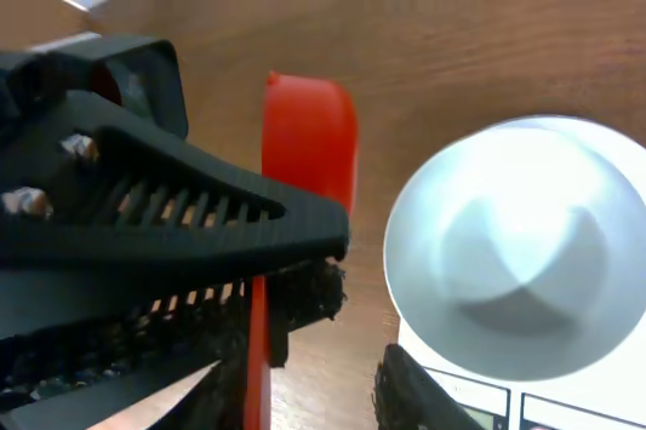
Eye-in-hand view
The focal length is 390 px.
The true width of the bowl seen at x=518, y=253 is 11.7 centimeters.
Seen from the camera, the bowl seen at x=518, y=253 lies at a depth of 21.9 centimeters.
